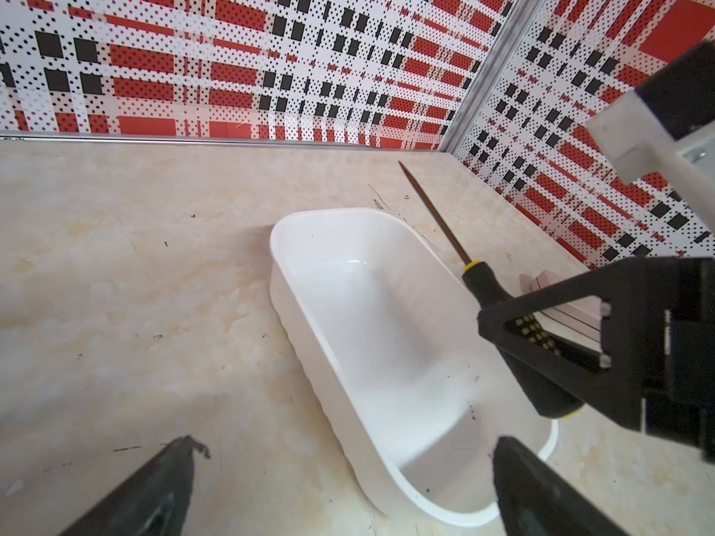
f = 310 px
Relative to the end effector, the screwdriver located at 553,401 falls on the right.
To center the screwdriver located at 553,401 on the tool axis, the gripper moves 109 mm to the right and 37 mm down.
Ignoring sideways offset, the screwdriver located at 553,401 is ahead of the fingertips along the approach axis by 54 mm.
